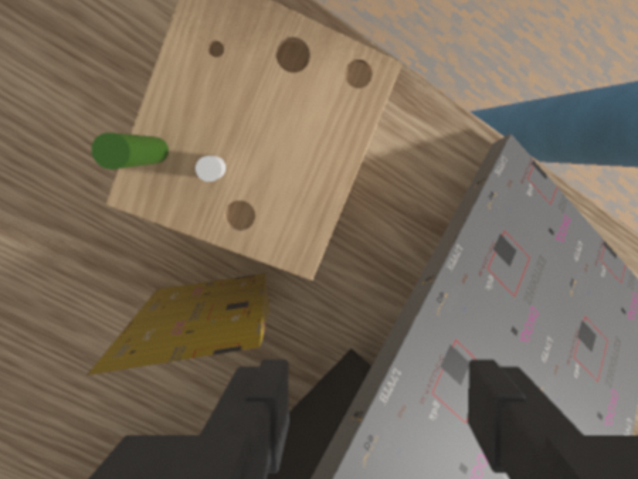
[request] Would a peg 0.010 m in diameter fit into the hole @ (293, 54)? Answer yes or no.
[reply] yes
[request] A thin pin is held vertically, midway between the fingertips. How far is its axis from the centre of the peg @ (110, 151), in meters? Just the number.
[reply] 0.104
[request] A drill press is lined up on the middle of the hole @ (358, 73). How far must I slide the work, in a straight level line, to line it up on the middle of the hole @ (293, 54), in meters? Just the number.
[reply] 0.031
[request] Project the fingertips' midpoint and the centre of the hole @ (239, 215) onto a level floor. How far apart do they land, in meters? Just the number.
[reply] 0.057
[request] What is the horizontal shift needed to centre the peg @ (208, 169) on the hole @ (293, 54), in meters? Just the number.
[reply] 0.062
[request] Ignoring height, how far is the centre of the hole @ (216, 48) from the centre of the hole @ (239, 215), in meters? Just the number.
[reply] 0.074
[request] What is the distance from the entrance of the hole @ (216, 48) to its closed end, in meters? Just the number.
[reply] 0.005
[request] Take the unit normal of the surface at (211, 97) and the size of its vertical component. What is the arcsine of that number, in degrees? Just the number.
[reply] 90
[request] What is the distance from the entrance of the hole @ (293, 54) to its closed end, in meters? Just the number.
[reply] 0.012
